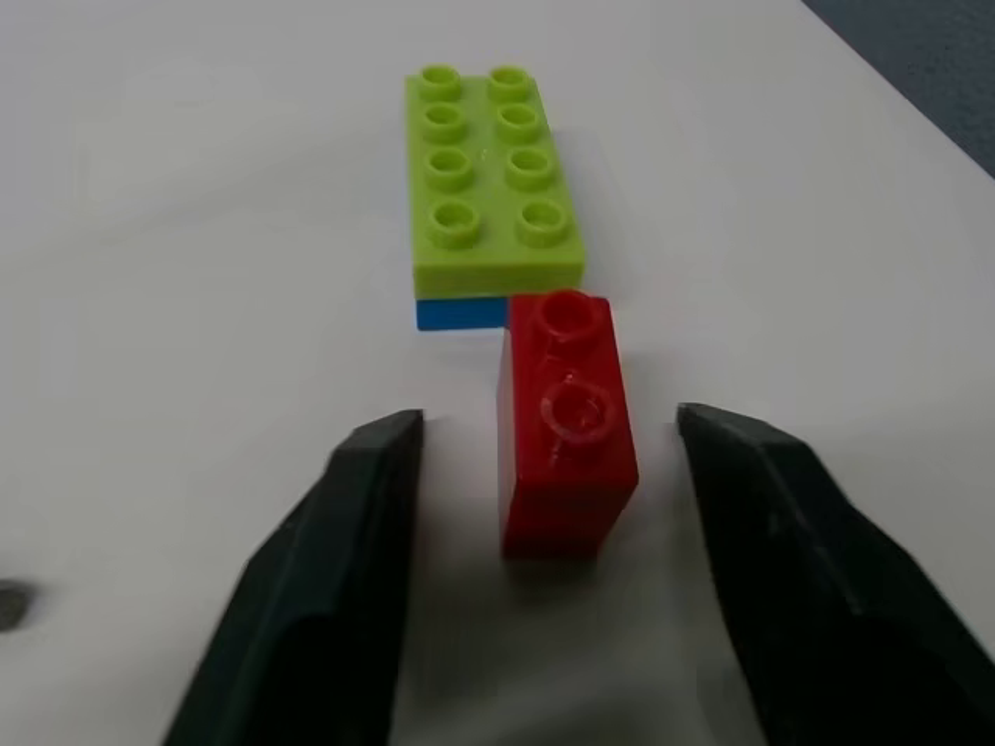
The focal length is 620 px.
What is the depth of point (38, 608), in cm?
9.0
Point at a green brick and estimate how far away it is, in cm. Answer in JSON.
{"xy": [495, 232], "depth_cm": 11.4}
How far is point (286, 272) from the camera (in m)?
0.130
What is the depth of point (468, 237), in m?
0.110
